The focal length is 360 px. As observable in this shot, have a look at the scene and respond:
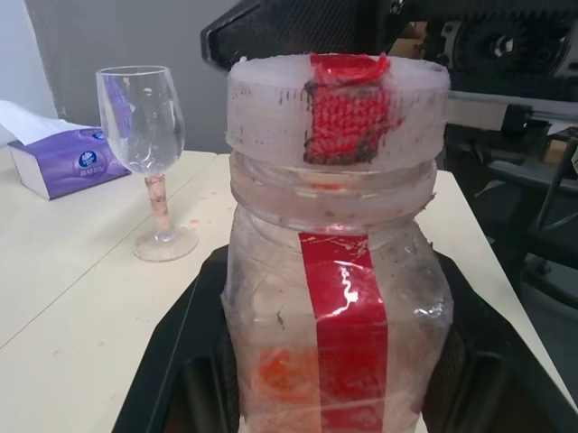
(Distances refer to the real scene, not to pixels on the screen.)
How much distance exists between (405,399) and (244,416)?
3.0 centimetres

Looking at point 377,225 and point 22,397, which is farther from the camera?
point 22,397

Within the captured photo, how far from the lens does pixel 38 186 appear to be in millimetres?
455

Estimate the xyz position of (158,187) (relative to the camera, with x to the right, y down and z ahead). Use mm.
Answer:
(-123, -30, 336)

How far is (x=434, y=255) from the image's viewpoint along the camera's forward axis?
0.235 feet

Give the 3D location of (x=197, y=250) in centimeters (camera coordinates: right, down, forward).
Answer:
(-9.3, 3.2, 36.5)

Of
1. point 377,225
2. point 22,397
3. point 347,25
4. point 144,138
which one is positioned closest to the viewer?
point 377,225

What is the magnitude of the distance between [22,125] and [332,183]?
1.755ft

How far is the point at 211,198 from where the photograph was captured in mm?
471

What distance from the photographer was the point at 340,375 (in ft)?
0.197

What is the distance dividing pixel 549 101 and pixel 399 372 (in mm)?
81

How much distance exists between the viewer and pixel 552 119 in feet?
0.305

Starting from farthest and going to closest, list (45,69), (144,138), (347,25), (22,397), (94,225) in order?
(45,69), (94,225), (144,138), (22,397), (347,25)

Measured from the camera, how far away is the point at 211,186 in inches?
19.84

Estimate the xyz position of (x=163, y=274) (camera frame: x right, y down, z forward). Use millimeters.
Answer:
(-116, 52, 330)

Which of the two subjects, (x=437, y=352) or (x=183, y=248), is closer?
(x=437, y=352)

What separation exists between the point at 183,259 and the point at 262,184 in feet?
1.016

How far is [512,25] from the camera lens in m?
0.095

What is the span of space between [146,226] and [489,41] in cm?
37.9

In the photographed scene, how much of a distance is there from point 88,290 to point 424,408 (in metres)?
0.313

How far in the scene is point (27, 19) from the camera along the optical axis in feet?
2.171

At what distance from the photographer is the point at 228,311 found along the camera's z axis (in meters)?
0.063

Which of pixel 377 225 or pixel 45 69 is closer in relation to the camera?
pixel 377 225
